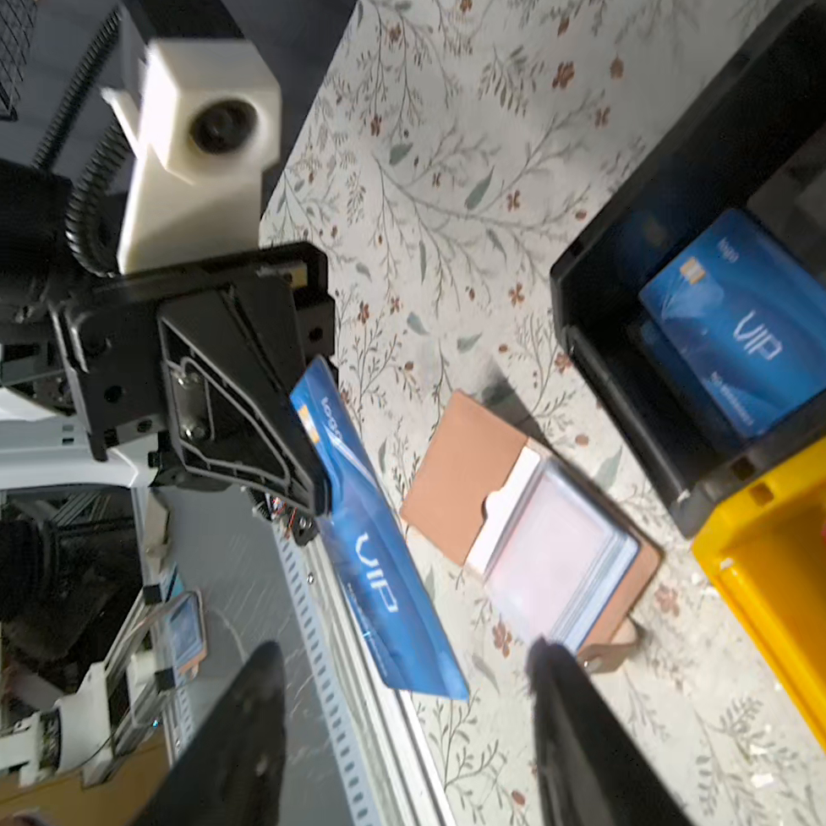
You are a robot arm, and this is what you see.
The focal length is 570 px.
Give the along-axis distance from the fingertip plane to the held card at (376, 553). Answer in centimetres.
Answer:
About 5.3 centimeters
To get my fingers lined up with the held card at (376, 553), which way and how far do I move sideways? Answer in centimetres.
Answer:
Left by 0.8 centimeters
